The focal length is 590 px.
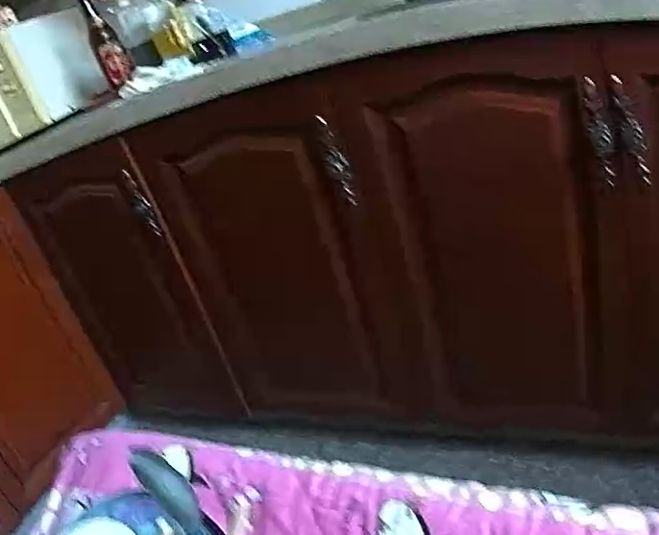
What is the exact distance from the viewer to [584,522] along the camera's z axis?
0.283 metres

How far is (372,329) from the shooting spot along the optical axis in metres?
1.064

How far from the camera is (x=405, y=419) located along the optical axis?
1143 millimetres

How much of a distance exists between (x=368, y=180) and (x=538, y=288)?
0.308 metres

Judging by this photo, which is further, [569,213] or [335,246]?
[335,246]

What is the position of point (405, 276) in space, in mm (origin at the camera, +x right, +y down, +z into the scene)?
(126, 11, 981)

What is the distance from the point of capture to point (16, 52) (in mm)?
1250

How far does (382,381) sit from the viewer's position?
111.7cm

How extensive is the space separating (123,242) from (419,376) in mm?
642

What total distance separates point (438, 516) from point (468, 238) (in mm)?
631

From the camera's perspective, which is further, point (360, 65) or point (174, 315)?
point (174, 315)

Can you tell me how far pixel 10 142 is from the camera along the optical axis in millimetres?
1348

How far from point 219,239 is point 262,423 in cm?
47.2

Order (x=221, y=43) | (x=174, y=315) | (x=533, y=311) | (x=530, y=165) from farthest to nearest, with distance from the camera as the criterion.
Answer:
(x=174, y=315) > (x=221, y=43) > (x=533, y=311) > (x=530, y=165)

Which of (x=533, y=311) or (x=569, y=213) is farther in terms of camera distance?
(x=533, y=311)

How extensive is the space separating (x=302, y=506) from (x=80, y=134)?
91.6 cm

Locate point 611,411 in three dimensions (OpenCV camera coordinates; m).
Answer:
(0.507, 0.216, 0.942)

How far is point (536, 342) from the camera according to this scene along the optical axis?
0.946 metres

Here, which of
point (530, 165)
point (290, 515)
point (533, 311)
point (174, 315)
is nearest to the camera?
point (290, 515)

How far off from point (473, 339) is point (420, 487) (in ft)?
2.226

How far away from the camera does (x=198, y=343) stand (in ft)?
4.086

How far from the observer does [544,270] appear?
878mm

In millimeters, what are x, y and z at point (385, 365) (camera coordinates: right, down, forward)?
(106, 178, 1094)
